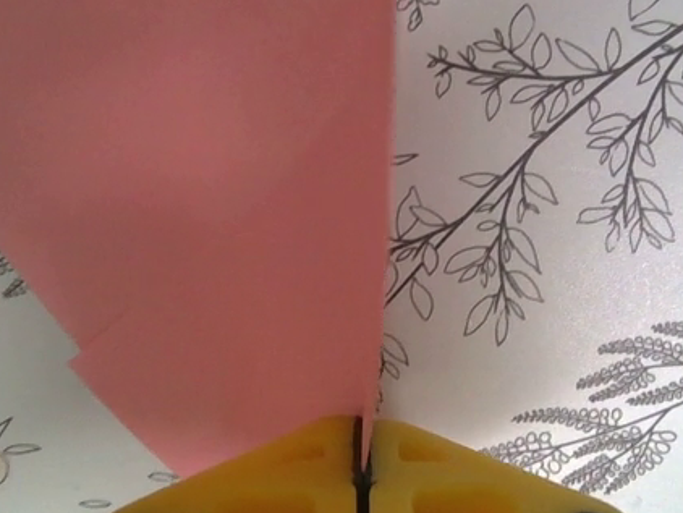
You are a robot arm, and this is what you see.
ok so pixel 193,83 and pixel 334,463, which one is further away from the camera in this shot -> Pixel 193,83
ok so pixel 517,220 and pixel 238,479, which one is further away from the camera in this shot -> Pixel 517,220
What's the camera depth reading for pixel 463,238? Answer in cm. Round it. Spell it out. -> Ten centimetres
What's the camera's distance to pixel 23,267? Answer in cm. Round it. Spell it out. -> Eleven centimetres
Next, the distance between pixel 334,463 and pixel 238,479. Answer in cm. Round it. Spell it out. -> One centimetre
From pixel 193,83, how far is pixel 193,374? Answer in cm. Round it. Spell it out. -> Five centimetres
